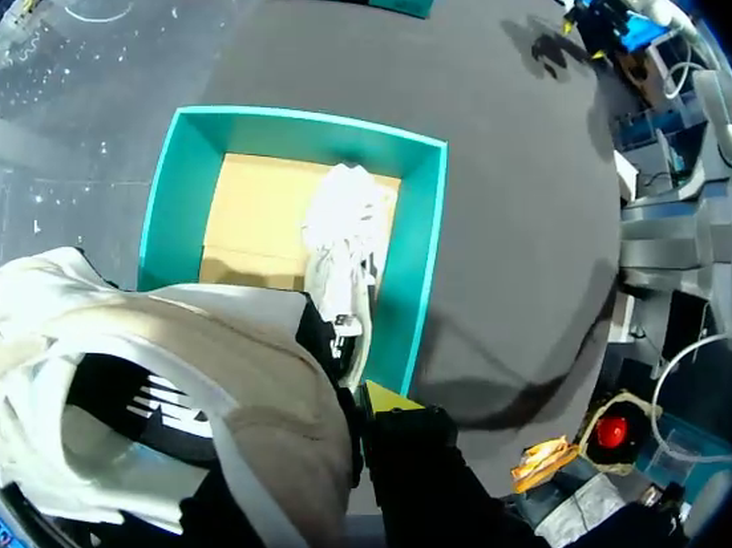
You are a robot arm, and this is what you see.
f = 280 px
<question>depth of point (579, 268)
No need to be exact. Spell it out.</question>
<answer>Forty-eight centimetres.</answer>
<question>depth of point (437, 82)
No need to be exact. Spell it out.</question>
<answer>Forty-one centimetres.</answer>
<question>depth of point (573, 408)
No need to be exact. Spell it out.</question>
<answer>Fifty centimetres.</answer>
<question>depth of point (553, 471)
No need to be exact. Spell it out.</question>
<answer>Forty-nine centimetres.</answer>
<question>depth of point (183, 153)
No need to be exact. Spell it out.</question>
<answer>Twenty-five centimetres.</answer>
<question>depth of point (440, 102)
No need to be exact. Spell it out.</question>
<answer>Forty-one centimetres.</answer>
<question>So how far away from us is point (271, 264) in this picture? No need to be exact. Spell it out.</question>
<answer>Thirty-seven centimetres.</answer>
